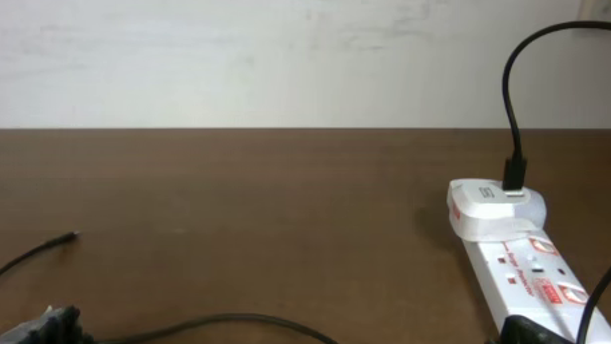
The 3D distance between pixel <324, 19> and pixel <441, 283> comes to 36.6 cm.
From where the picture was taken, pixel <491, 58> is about 58.0 cm away.
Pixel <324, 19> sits 56.2 cm from the camera.
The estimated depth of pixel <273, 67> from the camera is 59.4 cm.
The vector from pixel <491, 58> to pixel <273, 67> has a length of 29.0 cm.
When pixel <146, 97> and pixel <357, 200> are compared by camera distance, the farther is pixel <146, 97>.
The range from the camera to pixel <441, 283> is 35.1 cm.
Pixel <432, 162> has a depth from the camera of 53.7 cm.
